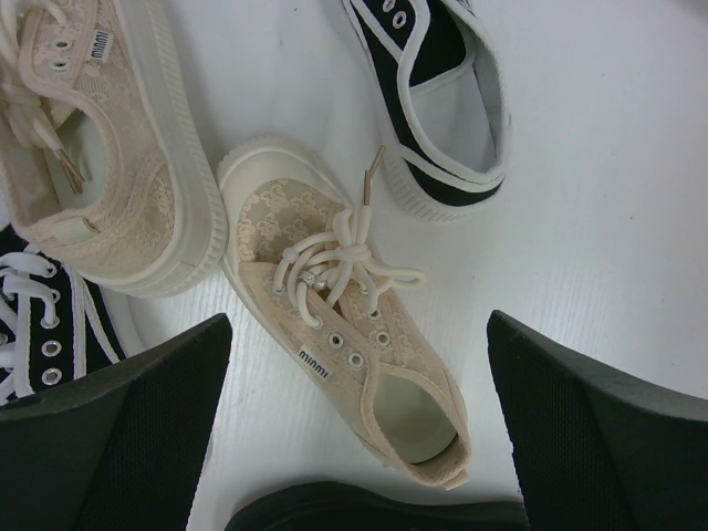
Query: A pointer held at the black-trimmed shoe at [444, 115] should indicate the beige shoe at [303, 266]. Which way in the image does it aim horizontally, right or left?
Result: Left
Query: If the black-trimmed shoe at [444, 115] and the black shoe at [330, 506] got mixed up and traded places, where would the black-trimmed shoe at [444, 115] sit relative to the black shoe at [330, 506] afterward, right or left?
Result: Left
